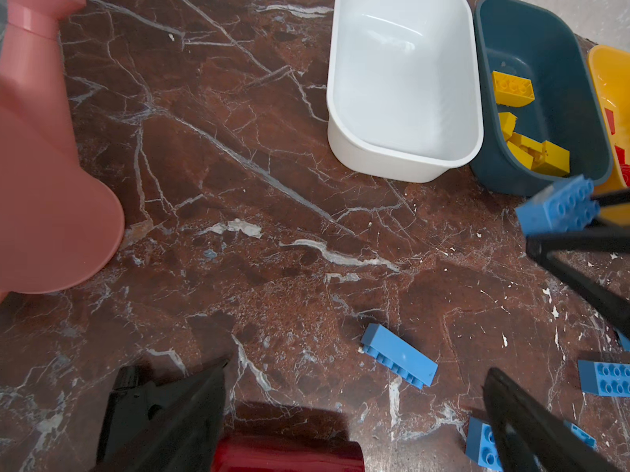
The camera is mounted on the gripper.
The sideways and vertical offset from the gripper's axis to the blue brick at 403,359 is 4.5 centimetres right and 10.6 centimetres down.
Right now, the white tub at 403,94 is 33.7 centimetres from the gripper tips.
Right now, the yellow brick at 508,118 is 36.0 centimetres from the gripper tips.
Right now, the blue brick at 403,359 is 15.1 centimetres from the gripper tips.
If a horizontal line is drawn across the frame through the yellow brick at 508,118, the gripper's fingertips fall below it.
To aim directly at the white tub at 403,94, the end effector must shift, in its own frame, up.
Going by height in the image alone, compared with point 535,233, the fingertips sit lower.
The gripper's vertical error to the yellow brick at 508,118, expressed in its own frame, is 6.1 centimetres up.
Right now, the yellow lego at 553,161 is 37.7 centimetres from the gripper tips.
